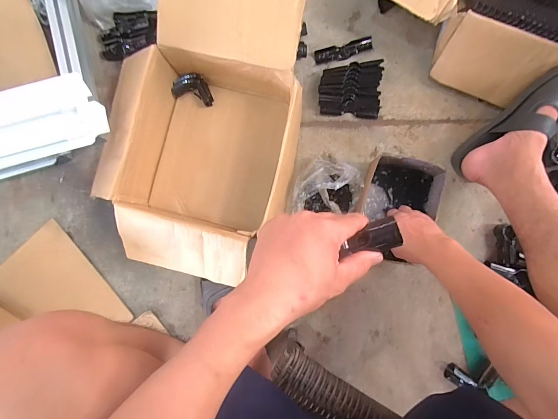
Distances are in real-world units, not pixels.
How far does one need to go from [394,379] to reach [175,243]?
53.5cm

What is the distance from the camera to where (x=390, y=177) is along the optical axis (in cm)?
67.7

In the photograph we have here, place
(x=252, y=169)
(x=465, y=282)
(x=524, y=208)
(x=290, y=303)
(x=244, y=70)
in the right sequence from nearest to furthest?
(x=290, y=303), (x=465, y=282), (x=524, y=208), (x=244, y=70), (x=252, y=169)

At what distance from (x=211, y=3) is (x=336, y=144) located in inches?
14.29

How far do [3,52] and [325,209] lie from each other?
0.795 m

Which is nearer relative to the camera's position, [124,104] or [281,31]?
[281,31]

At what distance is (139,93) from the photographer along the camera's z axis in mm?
599

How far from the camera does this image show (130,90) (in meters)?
0.632

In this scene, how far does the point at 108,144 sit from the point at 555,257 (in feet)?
2.568

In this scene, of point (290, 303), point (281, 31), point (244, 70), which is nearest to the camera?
point (290, 303)

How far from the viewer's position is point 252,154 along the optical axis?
0.705 metres

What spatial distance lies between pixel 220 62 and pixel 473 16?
18.83 inches

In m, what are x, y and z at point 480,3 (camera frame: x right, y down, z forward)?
(0.441, -0.451, 0.688)

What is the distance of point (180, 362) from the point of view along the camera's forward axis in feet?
0.817

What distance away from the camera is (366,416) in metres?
0.461

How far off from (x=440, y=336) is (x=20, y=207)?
99.0cm

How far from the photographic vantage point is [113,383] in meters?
0.273

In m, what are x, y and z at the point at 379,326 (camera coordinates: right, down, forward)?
(0.217, 0.254, 0.665)

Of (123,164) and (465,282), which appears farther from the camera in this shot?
(123,164)

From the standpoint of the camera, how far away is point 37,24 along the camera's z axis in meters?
0.677

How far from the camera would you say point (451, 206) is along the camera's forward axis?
0.675 metres

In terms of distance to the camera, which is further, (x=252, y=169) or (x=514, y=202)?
(x=252, y=169)

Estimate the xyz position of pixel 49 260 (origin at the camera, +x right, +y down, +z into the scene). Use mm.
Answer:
(-515, 116, 701)
